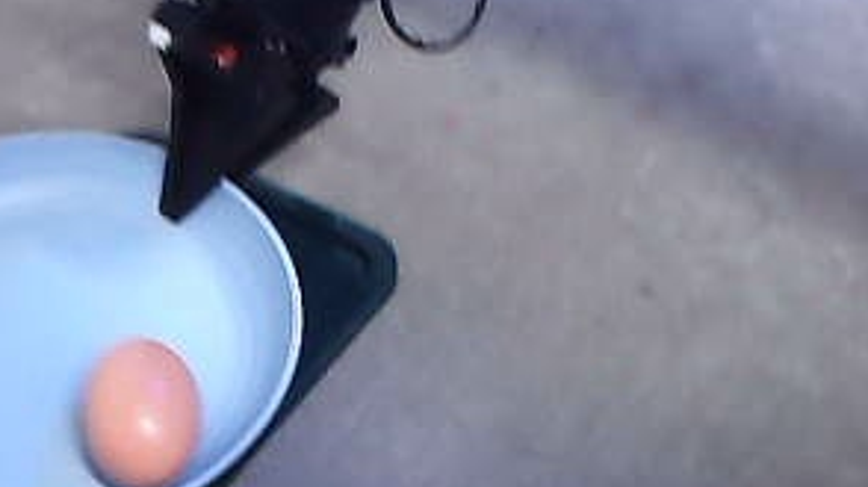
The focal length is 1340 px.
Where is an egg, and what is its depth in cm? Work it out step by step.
Position in the image: (140, 394)
Opposite edges: (84, 414), (199, 414)
Apparent size = 199 - 84 = 115 px
Physical size: about 4.3 cm
Depth = focal length * physical size / apparent size = 1340 * 4.3 / 115 = 50.1 cm
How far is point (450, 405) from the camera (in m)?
0.530
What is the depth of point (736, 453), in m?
0.508
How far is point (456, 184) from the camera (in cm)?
62.1
